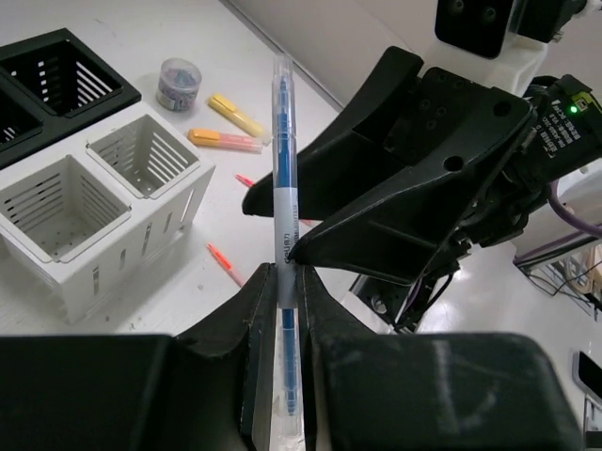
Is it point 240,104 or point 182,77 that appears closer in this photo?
point 182,77

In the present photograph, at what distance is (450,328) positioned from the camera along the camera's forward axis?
2.044 feet

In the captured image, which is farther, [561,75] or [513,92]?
[561,75]

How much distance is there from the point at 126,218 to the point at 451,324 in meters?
0.54

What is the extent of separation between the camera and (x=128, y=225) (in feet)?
1.06

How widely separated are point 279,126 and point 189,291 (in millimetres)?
363

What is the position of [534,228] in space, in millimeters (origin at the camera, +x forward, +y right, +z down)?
(765, 484, -4)

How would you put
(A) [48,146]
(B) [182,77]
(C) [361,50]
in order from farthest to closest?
1. (C) [361,50]
2. (B) [182,77]
3. (A) [48,146]

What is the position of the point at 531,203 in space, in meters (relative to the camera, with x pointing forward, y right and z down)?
(0.294, 0.184, -0.022)

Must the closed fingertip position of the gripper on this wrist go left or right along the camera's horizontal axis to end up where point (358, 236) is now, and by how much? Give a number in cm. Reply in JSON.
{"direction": "right", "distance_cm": 2.9}

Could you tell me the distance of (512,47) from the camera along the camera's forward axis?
0.18m

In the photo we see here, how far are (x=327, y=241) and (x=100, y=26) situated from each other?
63.4 cm

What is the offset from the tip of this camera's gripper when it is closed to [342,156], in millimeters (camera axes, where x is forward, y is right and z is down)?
(38, 26, -54)

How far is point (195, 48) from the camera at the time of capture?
65.0 centimetres

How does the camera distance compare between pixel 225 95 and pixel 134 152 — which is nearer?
pixel 134 152

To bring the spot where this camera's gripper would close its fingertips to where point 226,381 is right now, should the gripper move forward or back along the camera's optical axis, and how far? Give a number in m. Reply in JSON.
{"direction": "back", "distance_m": 0.101}

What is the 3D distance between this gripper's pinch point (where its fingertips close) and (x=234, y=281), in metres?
0.35

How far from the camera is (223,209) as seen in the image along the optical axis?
0.53 m

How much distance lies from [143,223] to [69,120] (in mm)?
122

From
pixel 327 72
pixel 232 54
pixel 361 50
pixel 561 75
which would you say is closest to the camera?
pixel 561 75

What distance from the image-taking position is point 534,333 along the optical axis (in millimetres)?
719

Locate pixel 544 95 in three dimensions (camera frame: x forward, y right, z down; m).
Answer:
(0.224, 0.148, -0.083)

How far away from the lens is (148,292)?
0.43 meters

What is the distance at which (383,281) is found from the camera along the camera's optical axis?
59.3 cm

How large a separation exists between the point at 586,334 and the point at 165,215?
0.90 metres

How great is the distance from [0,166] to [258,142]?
36.4 cm

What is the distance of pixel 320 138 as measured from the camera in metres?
0.18
